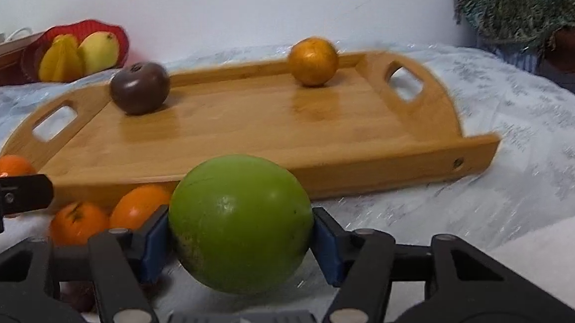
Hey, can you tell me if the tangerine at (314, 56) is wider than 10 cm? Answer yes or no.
no
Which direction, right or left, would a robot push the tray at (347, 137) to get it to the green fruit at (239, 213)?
left
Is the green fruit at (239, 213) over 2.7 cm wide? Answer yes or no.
yes
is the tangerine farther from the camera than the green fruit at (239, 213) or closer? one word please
farther
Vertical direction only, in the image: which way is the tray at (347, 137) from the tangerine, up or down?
down
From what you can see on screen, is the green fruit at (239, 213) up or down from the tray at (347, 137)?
down
